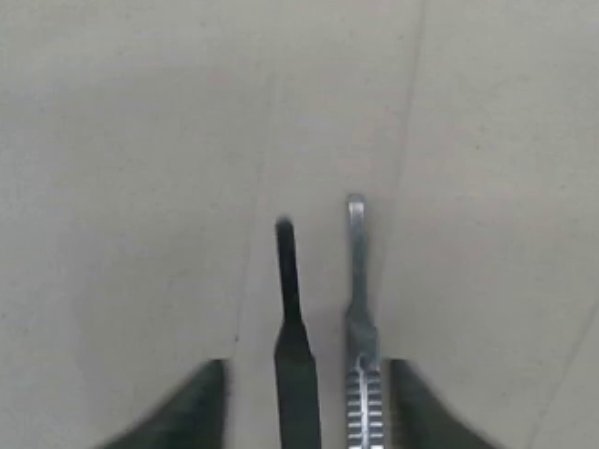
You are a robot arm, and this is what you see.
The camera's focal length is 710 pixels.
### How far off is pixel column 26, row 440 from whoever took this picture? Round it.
20 cm

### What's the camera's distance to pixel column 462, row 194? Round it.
18 cm

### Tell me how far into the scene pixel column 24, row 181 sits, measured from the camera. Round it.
19 cm

